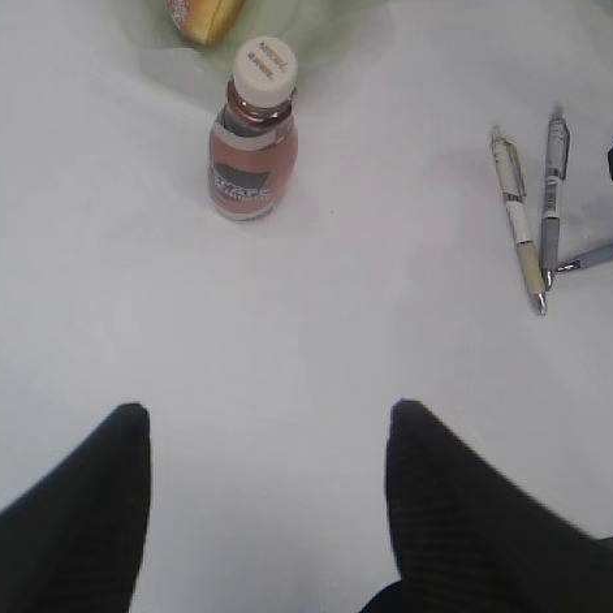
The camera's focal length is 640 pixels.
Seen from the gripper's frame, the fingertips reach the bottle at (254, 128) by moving 0 inches left, 1 inch up and 10 inches forward.
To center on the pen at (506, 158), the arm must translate right.
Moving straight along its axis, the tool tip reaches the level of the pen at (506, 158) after 16 inches.
